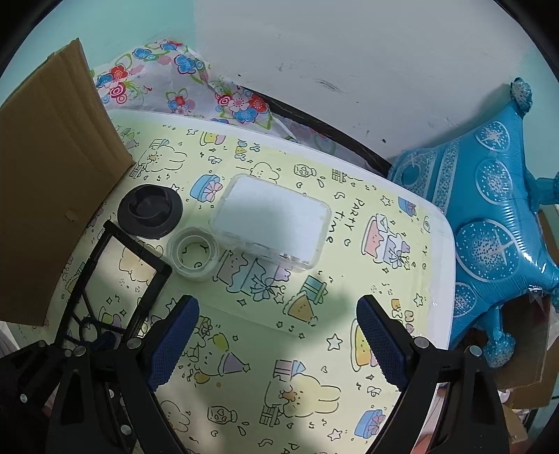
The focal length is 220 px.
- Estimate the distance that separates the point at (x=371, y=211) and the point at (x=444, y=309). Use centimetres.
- approximately 14.0 centimetres
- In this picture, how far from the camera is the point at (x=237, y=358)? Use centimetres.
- approximately 13.9 centimetres
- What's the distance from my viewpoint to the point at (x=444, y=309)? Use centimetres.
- approximately 16.7 centimetres
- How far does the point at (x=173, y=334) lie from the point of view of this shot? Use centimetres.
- approximately 7.6 centimetres
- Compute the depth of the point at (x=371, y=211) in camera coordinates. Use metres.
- approximately 0.200 metres
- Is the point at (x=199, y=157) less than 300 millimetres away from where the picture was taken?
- yes
